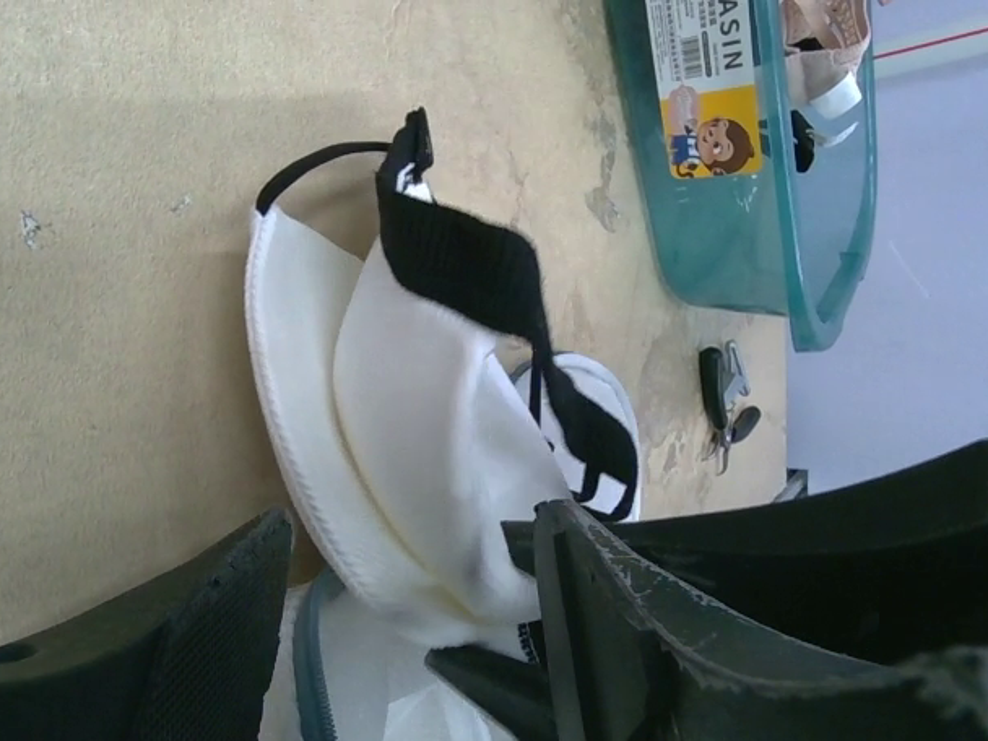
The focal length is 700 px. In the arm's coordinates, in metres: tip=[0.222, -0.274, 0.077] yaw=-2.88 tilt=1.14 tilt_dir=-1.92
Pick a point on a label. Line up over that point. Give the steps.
Label: pixel (691, 93)
Spot straight below the gripper: (323, 500)
Error right in the picture: about 0.217 m
Error up in the picture: about 0.172 m
Picture right, in the arm's axes = (cos(yaw), sin(yaw)) = (cos(-2.88), sin(-2.88)) = (-0.966, -0.259)
Picture up, in the arm's axes = (-sin(yaw), cos(yaw)) = (0.259, -0.966)
Move = error right * picture right + error up * picture up = 0.217 * (-0.966, -0.259) + 0.172 * (0.259, -0.966) = (-0.165, -0.222) m
New position = tip + move = (0.222, -0.274) + (-0.165, -0.222) = (0.057, -0.496) m
Distance to move = sqrt((-0.165)^2 + (-0.222)^2) = 0.277 m
Already lined up (within 0.02 m)? 0.277 >= 0.02, so no
